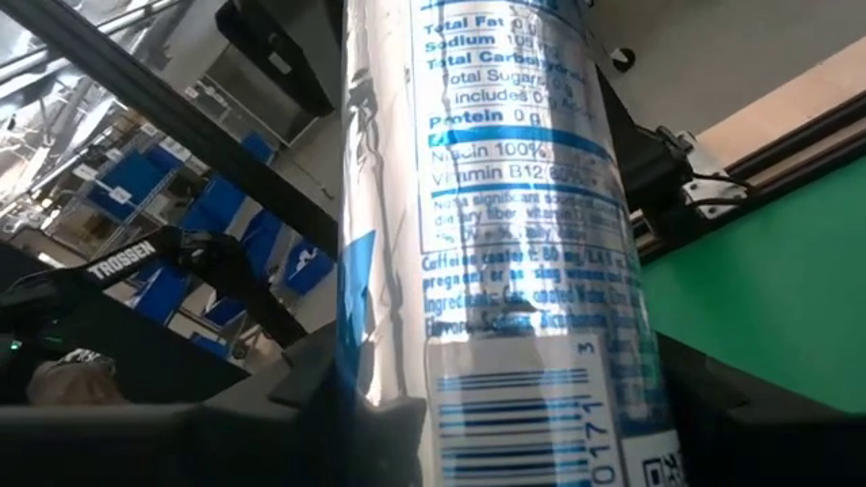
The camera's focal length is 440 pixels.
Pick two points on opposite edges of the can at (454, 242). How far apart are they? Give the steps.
Real span ~ 5.2 cm
Edges: (341, 242), (632, 242)
Apparent span = 632 - 341 = 291 px
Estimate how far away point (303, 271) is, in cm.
360.8
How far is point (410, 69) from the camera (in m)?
0.081
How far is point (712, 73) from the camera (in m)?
1.951
